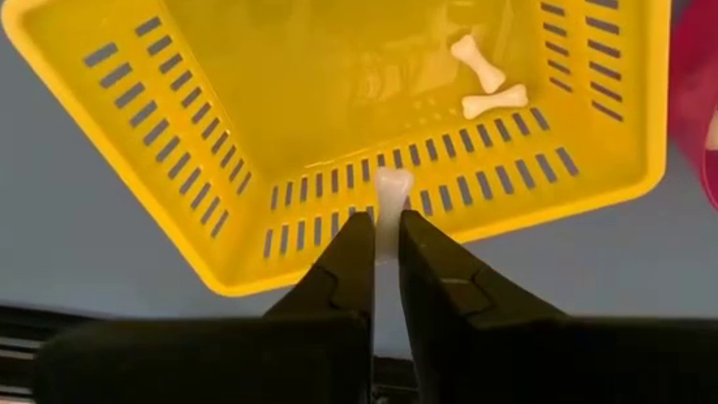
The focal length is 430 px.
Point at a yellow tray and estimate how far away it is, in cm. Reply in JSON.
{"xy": [359, 78], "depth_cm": 16.6}
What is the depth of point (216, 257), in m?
0.15
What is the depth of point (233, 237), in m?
0.17
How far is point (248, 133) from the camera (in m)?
0.18
